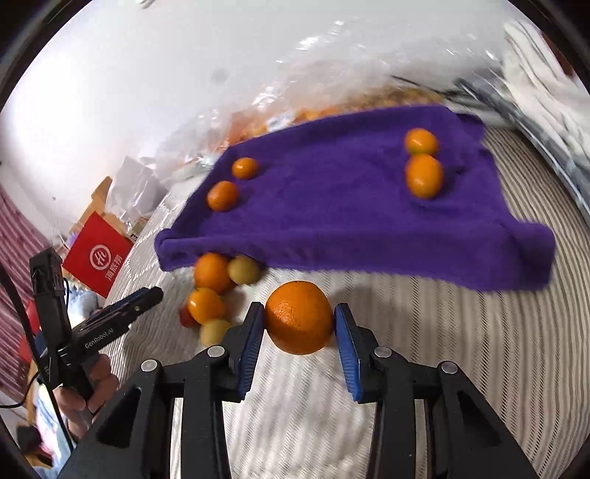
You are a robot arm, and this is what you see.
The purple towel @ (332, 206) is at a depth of 0.204 m.
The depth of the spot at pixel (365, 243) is 0.138 m.
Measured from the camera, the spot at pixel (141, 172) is 0.487 m away.
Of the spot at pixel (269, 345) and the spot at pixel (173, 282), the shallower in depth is the spot at pixel (269, 345).
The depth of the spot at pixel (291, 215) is 0.220 m.
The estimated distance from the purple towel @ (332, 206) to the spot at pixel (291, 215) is 0.042 m.
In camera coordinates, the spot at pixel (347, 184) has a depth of 0.215 m.
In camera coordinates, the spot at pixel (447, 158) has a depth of 0.167 m.
